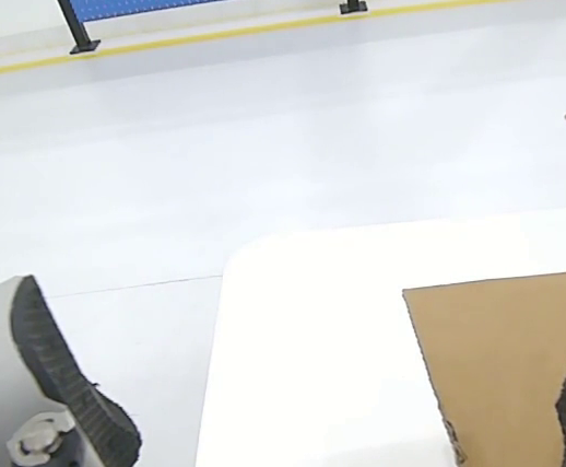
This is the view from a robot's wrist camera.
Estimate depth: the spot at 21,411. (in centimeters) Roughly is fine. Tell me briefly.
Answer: The depth of the spot at 21,411 is 11 centimeters.
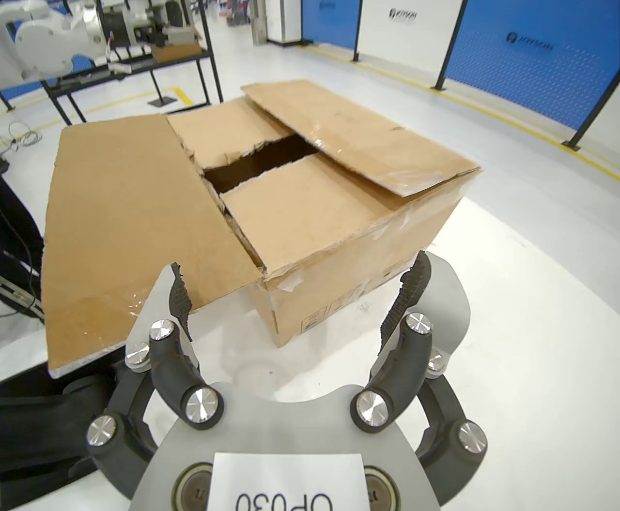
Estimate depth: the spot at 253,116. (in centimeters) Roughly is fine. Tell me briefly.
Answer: The depth of the spot at 253,116 is 33 centimeters.
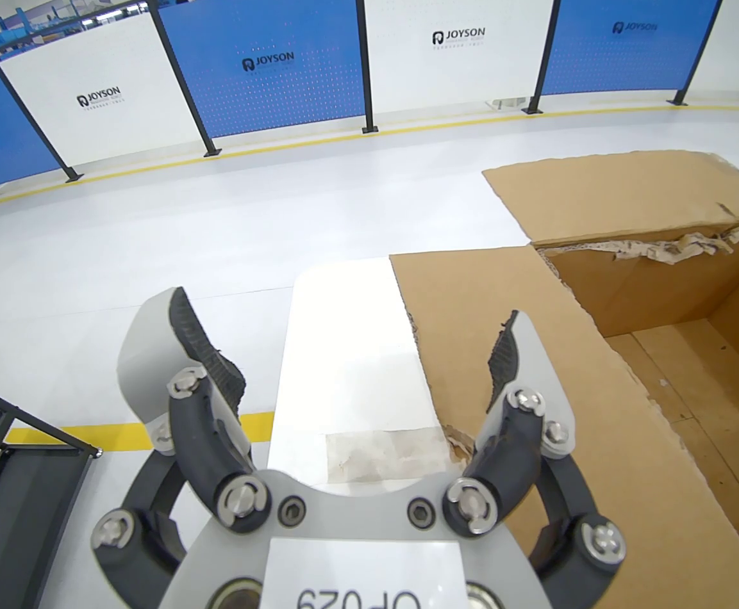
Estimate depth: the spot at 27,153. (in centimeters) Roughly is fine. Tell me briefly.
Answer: The depth of the spot at 27,153 is 236 centimeters.
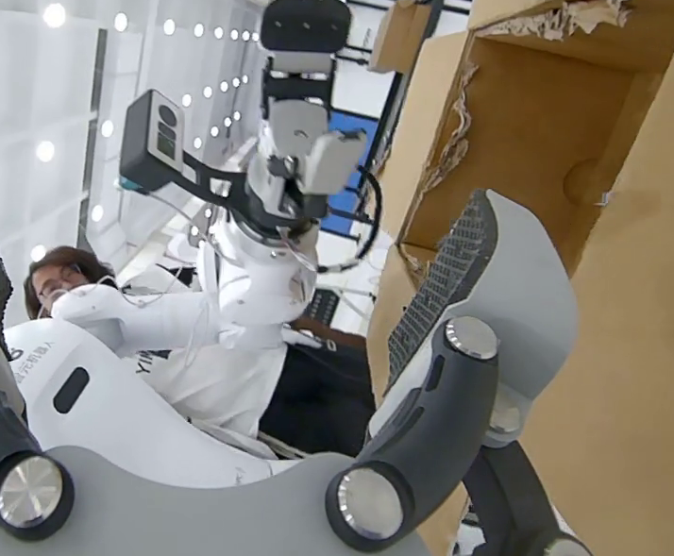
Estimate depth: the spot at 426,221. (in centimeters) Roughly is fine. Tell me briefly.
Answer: The depth of the spot at 426,221 is 52 centimeters.
